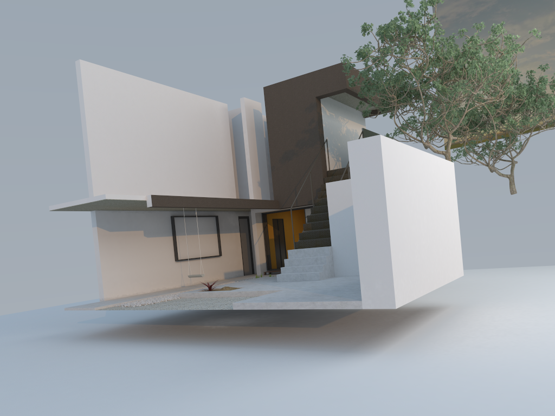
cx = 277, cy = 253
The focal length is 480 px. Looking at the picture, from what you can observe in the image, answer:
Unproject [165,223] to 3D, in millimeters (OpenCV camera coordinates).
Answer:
(-3133, -815, 13332)

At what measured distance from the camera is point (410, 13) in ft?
32.5

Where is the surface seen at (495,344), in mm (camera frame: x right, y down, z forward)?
(2998, 1262, 6593)

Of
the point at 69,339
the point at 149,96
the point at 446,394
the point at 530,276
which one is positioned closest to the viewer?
the point at 446,394

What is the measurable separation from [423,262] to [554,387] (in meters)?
3.17

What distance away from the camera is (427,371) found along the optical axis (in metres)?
5.66

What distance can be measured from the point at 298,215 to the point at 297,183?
372 centimetres

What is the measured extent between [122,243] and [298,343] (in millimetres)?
6238

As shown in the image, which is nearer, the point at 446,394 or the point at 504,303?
the point at 446,394

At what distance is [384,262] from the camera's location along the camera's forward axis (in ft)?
21.4

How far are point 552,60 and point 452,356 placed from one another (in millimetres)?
19273

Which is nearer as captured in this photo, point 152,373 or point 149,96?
point 152,373

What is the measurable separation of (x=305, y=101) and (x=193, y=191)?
4238mm

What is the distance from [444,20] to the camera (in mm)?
23280

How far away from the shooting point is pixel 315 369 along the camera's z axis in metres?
6.19

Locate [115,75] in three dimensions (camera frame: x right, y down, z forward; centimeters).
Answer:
(-416, -455, 1225)

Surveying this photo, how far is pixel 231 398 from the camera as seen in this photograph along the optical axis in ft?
17.5

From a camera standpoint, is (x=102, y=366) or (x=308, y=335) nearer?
(x=102, y=366)

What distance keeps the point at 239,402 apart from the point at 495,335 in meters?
4.16

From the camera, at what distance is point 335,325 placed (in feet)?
30.1

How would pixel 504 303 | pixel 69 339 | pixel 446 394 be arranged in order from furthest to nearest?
pixel 69 339, pixel 504 303, pixel 446 394

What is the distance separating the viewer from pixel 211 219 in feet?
49.0

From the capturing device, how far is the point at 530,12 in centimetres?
2066
